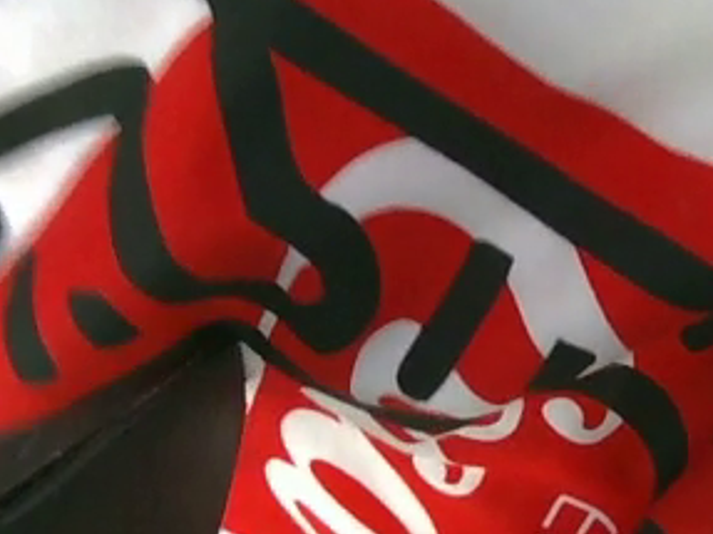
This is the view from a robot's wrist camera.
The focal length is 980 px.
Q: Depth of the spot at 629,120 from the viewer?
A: 10.5 centimeters
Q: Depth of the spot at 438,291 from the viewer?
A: 12.4 centimeters
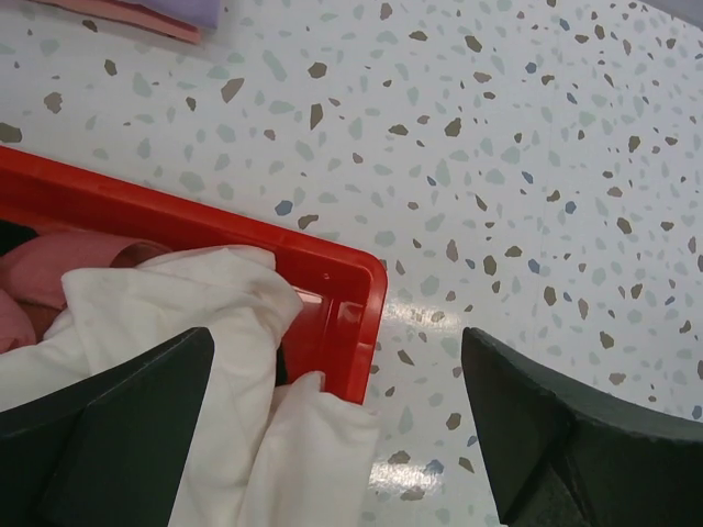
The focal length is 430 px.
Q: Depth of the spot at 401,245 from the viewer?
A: 38.1 centimeters
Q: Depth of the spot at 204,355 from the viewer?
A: 14.0 centimeters
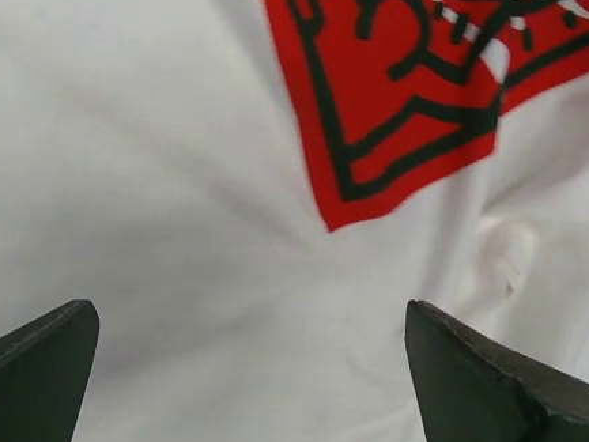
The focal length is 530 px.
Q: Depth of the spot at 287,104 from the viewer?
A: 20.4 centimeters
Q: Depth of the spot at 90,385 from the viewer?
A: 18.6 centimeters
